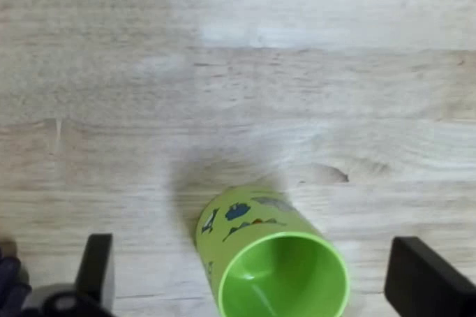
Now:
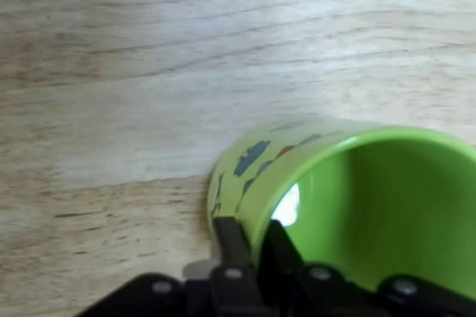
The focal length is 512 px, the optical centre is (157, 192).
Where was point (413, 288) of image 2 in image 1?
on the gripper
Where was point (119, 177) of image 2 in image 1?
[240, 42]
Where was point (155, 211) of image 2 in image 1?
[259, 69]
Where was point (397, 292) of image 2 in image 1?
on the gripper
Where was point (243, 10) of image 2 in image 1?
out of view
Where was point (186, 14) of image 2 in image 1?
out of view
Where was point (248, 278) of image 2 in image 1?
on the gripper
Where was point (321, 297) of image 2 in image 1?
on the gripper
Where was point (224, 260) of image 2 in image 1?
on the gripper
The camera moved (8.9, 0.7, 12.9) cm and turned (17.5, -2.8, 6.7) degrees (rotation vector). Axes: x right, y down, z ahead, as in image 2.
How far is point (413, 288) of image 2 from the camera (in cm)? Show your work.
Match in image 1: it moves with the camera, so can't triangulate
Depth by eye ≈ 11.9 cm
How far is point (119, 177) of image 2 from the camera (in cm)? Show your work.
Match in image 1: (240, 42)
Lens distortion: small
Without the rotation = (240, 42) rotated by (-17.5, 2.8, -6.7) degrees = (253, 192)
Shift in x = 253 - 119 = 134 px
Pixels from centre = 253 - 157 = 96 px
Depth = (focal length × move right - pixels from centre × move ahead) / shift = (512 × 8.9 - 96 × 12.9) / 134 = (4556.8 - 1238.4) / 134 = 3318.4 / 134 = 24.8 cm
